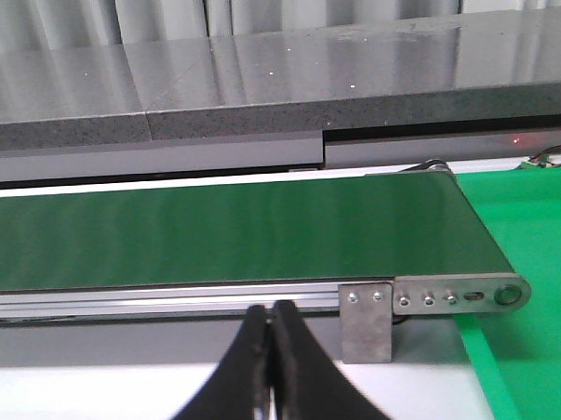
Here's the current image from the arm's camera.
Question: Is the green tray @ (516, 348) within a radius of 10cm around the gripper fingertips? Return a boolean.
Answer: false

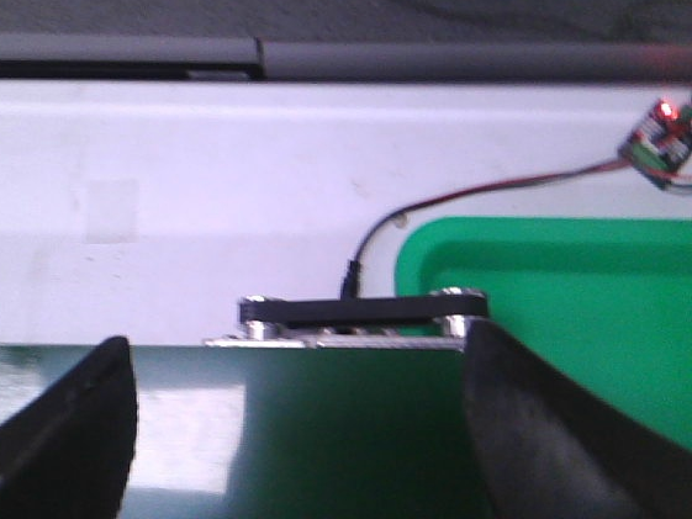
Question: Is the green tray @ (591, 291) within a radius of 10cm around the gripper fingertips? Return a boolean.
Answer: false

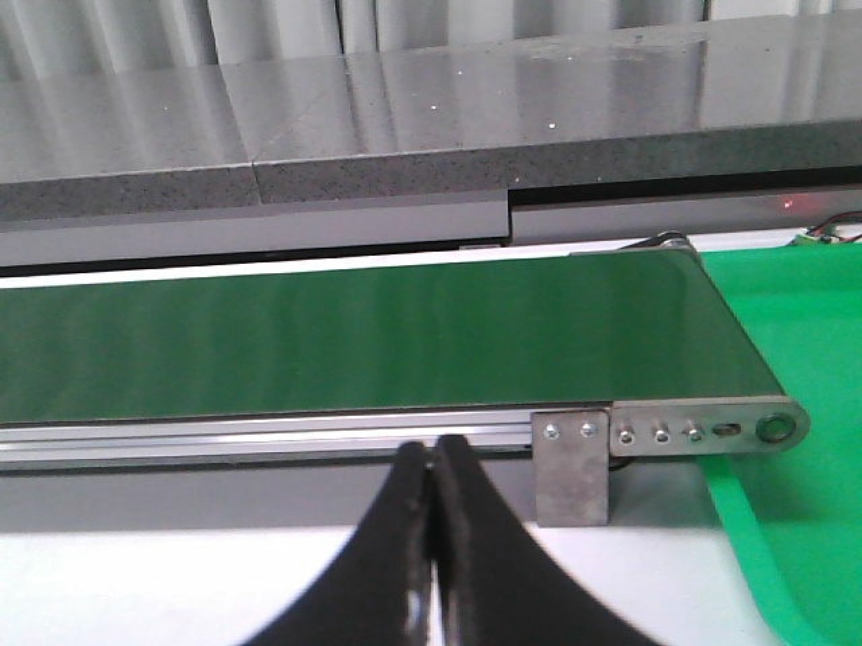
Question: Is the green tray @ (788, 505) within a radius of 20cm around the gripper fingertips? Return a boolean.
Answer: false

